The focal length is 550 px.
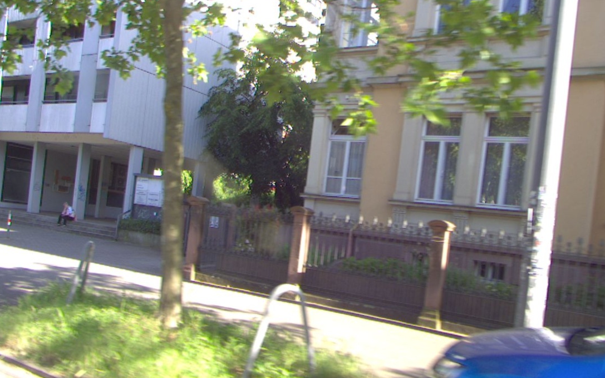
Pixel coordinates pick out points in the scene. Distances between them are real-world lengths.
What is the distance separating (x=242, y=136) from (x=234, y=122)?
219 cm

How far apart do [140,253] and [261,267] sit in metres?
8.84

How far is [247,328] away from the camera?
7.54 meters

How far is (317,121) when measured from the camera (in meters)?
15.4

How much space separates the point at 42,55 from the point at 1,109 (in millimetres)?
25318

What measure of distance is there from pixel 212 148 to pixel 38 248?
11298mm

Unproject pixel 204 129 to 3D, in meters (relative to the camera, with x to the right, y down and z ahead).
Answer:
(-5.05, -2.92, 29.34)

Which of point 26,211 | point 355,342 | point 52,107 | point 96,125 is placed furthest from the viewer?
point 26,211

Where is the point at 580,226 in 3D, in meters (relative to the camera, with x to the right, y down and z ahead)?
(5.76, 0.74, 11.02)

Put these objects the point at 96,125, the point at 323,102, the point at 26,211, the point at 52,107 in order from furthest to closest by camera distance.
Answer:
the point at 26,211 > the point at 52,107 > the point at 96,125 > the point at 323,102

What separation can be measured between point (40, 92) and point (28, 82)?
4030 mm

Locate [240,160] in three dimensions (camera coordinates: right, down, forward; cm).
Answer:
(-285, -125, 2600)

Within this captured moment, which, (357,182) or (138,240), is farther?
(138,240)

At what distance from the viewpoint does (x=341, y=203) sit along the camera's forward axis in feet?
48.4

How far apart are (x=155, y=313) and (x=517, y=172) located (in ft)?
30.8

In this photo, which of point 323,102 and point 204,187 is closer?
point 323,102

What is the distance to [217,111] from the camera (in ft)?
87.4

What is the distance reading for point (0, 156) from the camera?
108 feet

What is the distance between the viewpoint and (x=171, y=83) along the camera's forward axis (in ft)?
19.7

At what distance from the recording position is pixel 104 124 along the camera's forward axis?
25058mm

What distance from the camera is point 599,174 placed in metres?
11.6

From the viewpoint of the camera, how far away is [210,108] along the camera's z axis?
2777 centimetres

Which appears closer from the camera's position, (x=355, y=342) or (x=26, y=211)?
(x=355, y=342)
